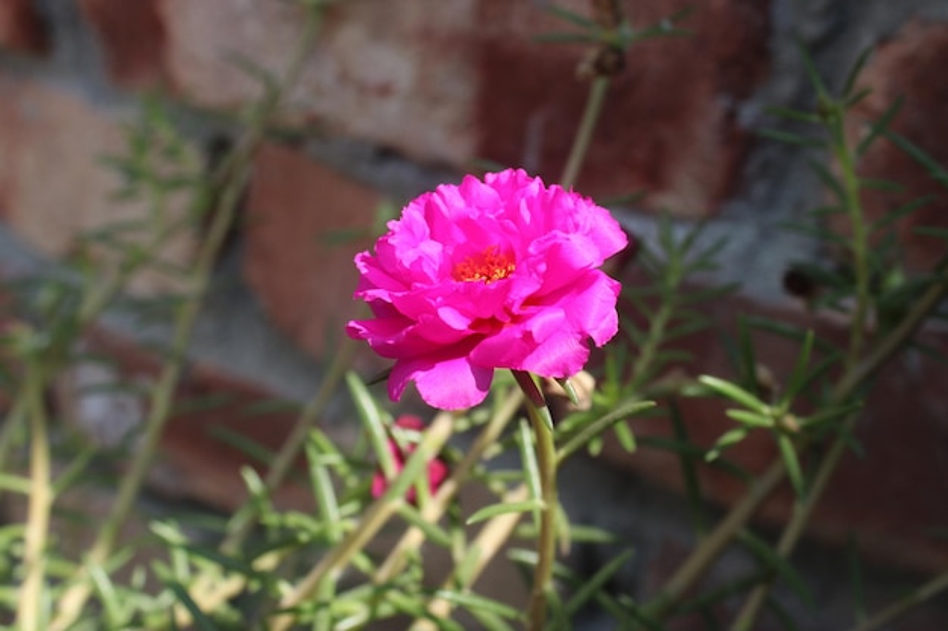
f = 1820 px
Can you estimate how long the green leaf at pixel 371,424 is?

Best guess, 2.1 centimetres.

The pink flower at pixel 489,285 — real length?

Approximately 4.1 centimetres.

Measure the width of the flower stem at pixel 585,130 from the image.

Around 0.3 centimetres across.

open gripper how much for the green stem at pixel 857,233?

Best guess: 0.3 centimetres.

The pink flower at pixel 489,285 or the green stem at pixel 857,233: which one is nearer the camera?

The pink flower.

Now determine: the green leaf at pixel 371,424 or the yellow flower center, which is farther from the camera?

The green leaf is the more distant one.

